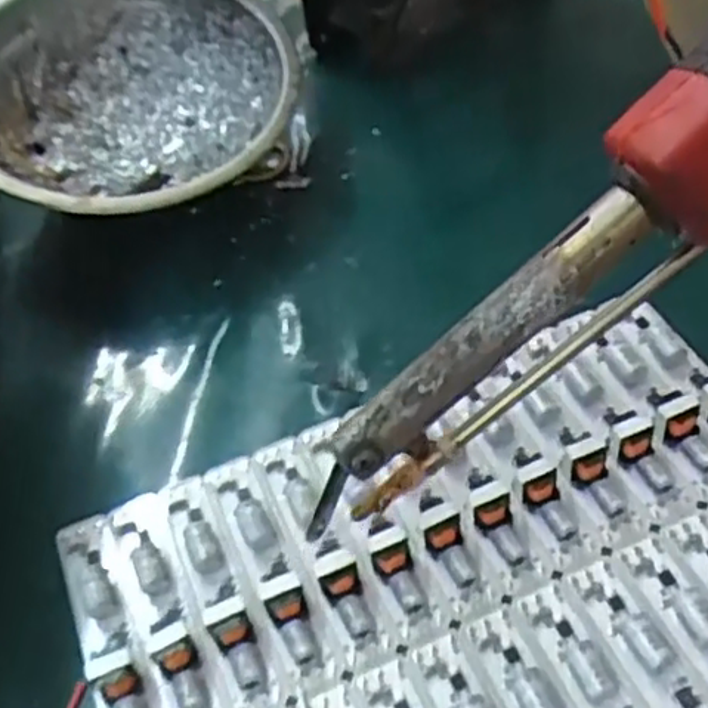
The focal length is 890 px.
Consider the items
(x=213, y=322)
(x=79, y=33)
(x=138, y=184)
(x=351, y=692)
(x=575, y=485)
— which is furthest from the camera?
(x=79, y=33)

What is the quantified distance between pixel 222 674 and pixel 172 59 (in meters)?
0.269

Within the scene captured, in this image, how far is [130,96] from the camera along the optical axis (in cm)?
37.8

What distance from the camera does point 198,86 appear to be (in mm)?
374

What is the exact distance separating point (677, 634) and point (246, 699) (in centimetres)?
10.8

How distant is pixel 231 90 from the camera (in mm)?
367

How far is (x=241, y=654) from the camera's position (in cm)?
22.0

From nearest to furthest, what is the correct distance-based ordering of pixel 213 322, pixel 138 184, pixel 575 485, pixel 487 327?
1. pixel 487 327
2. pixel 575 485
3. pixel 213 322
4. pixel 138 184

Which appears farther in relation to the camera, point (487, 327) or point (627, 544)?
point (627, 544)

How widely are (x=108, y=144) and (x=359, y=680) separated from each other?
236 mm

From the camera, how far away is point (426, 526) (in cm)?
23.3

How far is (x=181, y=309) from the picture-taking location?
31.6 cm

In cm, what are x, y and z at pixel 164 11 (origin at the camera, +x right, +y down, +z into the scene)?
(-8.1, -14.8, 38.9)

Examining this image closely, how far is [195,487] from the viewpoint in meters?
0.263

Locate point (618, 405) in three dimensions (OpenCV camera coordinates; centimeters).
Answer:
(7.9, 1.6, 26.3)

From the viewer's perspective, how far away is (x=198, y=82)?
1.235 ft

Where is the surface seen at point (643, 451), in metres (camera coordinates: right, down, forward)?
(0.080, 0.027, 0.242)

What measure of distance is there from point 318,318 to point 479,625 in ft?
0.402

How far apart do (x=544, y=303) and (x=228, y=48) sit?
246mm

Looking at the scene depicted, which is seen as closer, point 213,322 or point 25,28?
point 213,322

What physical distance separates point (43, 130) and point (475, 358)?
24.4cm

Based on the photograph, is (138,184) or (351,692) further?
(138,184)

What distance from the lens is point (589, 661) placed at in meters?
0.207
